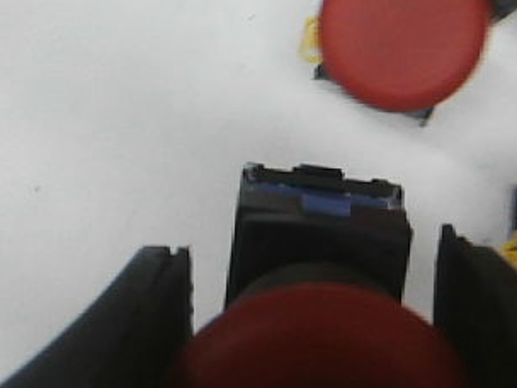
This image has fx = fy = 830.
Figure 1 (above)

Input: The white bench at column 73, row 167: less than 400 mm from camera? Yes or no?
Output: Yes.
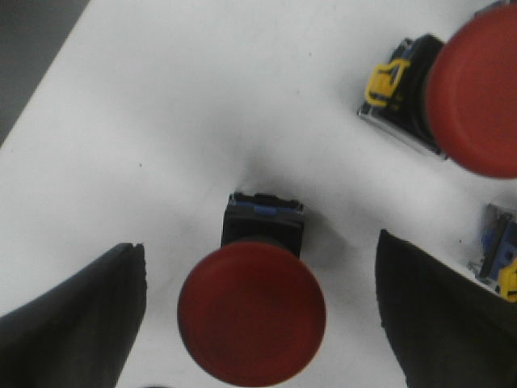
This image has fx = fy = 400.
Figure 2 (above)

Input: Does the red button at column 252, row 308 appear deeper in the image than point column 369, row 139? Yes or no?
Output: No.
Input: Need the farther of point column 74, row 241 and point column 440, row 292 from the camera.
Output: Point column 74, row 241.
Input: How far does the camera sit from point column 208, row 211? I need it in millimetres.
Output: 172 mm.
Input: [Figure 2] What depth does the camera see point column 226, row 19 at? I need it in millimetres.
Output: 159 mm.
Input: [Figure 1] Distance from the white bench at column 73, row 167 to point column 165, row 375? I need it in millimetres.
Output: 167 mm.
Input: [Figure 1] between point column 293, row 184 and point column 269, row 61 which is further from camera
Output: Point column 269, row 61.
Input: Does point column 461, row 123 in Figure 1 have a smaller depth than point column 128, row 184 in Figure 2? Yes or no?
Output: No.
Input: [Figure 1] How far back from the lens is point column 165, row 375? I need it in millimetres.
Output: 108 mm.
